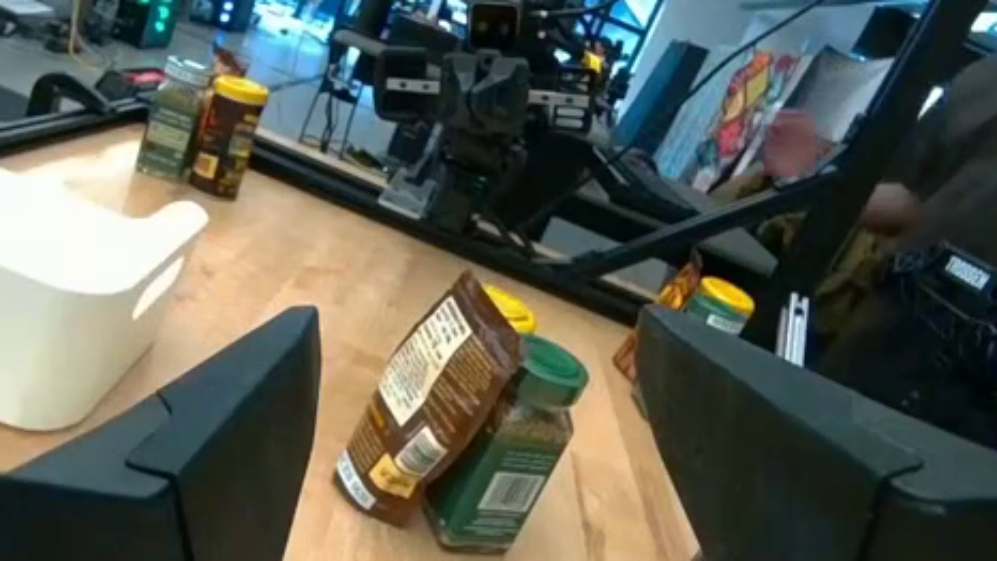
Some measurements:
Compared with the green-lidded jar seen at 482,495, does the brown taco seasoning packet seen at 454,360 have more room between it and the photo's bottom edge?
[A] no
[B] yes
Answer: B
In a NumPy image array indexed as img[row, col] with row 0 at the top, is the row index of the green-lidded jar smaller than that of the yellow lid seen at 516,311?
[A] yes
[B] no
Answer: B
